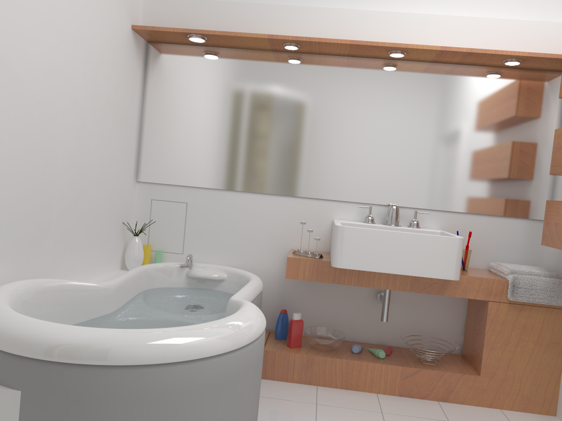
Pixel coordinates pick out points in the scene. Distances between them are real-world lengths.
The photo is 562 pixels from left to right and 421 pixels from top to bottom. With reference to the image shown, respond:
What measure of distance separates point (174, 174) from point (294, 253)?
0.93 m

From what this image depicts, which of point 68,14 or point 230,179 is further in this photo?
point 230,179

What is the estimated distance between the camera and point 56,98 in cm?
213

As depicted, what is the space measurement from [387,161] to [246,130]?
35.3 inches

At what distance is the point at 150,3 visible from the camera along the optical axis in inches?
116

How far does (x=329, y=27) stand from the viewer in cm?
286

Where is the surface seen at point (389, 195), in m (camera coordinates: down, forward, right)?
(-0.09, 2.99, 0.67)

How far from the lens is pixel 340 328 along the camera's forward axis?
3065 millimetres

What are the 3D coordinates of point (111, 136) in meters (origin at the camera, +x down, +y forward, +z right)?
(-0.41, 2.71, -0.94)

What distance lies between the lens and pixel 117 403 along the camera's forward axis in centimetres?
130

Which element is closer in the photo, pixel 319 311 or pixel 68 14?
pixel 68 14

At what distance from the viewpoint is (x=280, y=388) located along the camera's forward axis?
264 centimetres

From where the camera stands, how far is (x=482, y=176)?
2.94 m

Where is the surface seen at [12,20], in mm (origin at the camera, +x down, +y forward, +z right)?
(-700, 1793, -989)

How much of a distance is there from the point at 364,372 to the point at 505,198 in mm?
1337

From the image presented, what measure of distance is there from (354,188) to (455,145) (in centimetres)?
66

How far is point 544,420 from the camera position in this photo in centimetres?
256

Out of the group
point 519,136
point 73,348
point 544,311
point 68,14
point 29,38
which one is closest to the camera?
point 73,348

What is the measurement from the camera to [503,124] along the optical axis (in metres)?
2.92

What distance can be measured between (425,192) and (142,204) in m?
1.79

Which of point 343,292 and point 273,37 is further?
point 343,292

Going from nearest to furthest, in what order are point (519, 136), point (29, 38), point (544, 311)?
point (29, 38) < point (544, 311) < point (519, 136)

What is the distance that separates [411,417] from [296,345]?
2.40 feet
